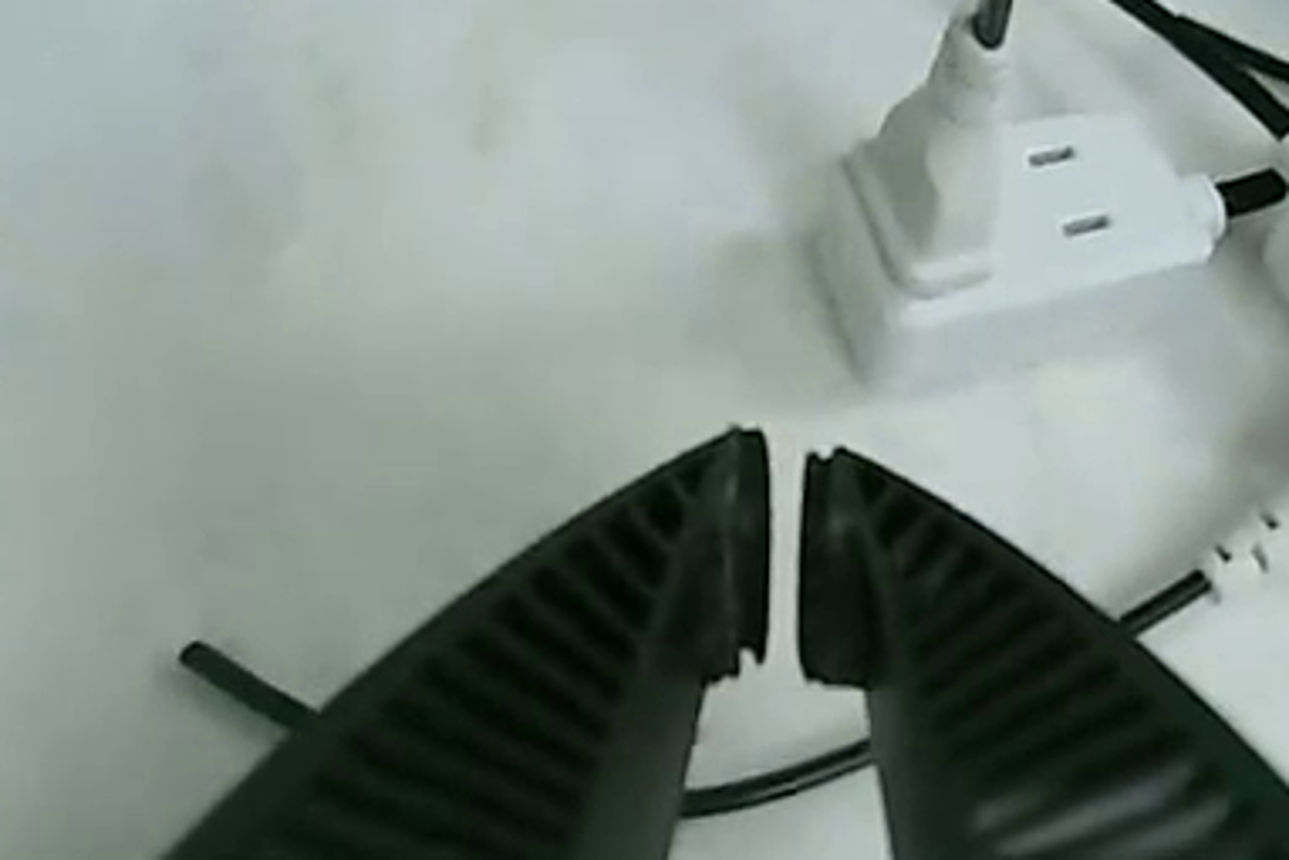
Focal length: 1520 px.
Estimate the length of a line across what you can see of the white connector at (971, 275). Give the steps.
True size ≈ 4.9 cm
Edges: (888, 379), (1102, 114)
Size in pixels = √((1102 - 888)² + (379 - 114)²) = 341 px
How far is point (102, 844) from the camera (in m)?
0.163
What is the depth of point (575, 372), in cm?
20.0
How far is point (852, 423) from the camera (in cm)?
20.2
